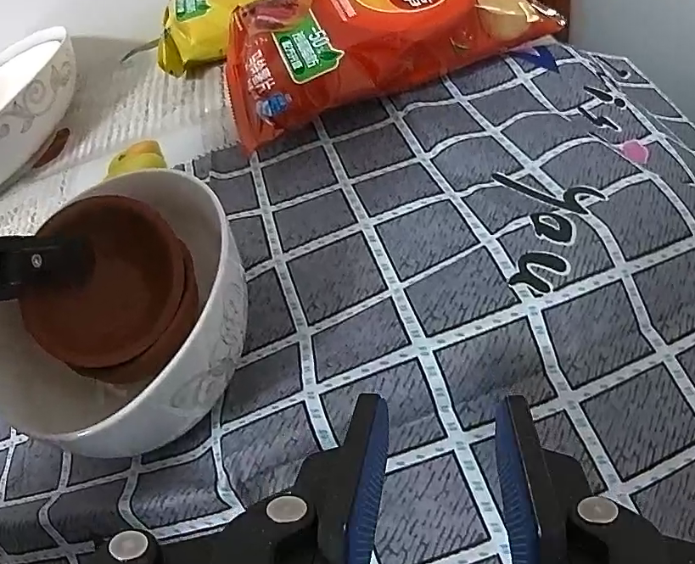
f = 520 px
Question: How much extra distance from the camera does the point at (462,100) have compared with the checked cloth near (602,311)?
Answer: Approximately 11.0 cm

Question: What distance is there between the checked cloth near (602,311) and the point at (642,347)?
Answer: Approximately 2.2 cm

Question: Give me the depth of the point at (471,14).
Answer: Approximately 26.8 cm

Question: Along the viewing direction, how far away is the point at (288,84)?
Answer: Approximately 26.7 cm

